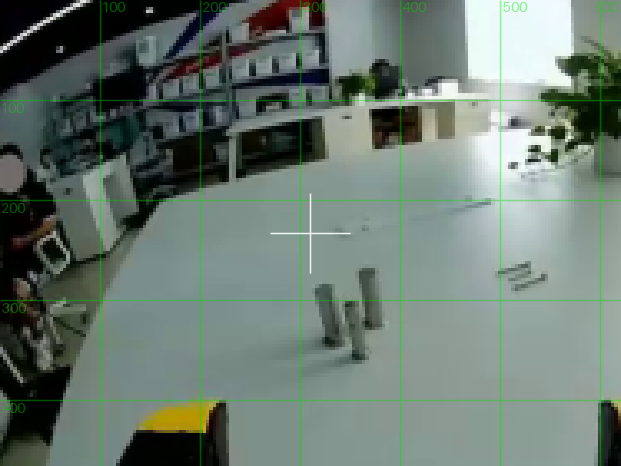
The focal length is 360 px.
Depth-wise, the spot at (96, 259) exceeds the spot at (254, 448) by 280cm.
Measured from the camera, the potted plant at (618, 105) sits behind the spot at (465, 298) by 17cm.
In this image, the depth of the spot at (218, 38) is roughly 477cm.
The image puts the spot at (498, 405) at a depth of 24cm.
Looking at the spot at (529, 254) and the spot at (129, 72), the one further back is the spot at (129, 72).
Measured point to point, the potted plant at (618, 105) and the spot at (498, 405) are 75cm apart.
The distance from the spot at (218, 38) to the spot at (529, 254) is 552cm.
